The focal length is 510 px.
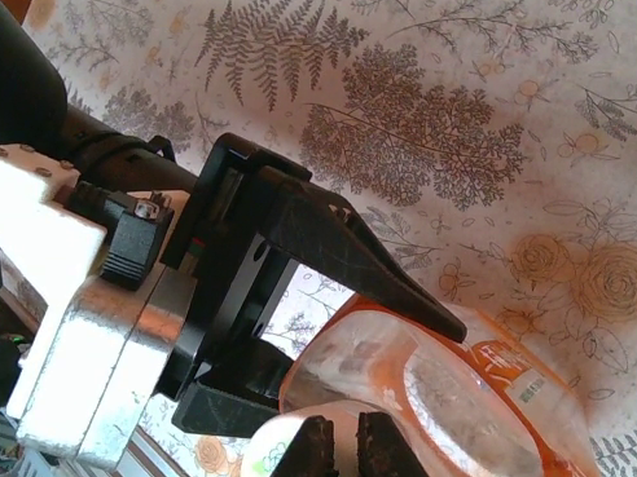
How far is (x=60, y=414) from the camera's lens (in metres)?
0.11

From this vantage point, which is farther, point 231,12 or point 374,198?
point 231,12

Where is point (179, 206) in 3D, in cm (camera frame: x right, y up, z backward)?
(-4.4, 1.0, -16.3)

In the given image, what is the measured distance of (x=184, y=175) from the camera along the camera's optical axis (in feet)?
0.66

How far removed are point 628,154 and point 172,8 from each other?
1.265 ft

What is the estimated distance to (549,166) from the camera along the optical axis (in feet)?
0.92

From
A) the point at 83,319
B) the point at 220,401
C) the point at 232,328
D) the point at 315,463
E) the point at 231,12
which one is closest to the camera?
the point at 315,463

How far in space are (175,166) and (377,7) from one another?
220mm

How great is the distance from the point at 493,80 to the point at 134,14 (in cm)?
34.9

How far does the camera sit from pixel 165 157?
21.7 centimetres

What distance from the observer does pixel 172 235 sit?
0.16 meters

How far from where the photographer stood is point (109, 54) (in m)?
0.49

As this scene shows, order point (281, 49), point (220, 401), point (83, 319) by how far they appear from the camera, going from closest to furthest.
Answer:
point (83, 319)
point (220, 401)
point (281, 49)

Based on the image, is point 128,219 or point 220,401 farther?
point 220,401

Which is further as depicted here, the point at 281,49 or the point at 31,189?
the point at 281,49

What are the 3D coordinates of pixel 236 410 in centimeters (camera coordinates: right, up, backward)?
(-2.9, -6.0, -17.5)

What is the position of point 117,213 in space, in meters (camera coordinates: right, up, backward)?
(-0.043, 0.005, -0.110)

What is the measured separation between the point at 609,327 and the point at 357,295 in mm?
160

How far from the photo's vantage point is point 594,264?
25.9cm

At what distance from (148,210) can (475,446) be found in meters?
0.11

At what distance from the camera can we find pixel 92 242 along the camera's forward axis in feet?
0.35

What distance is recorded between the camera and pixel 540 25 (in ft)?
0.97

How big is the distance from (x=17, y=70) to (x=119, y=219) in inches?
3.71
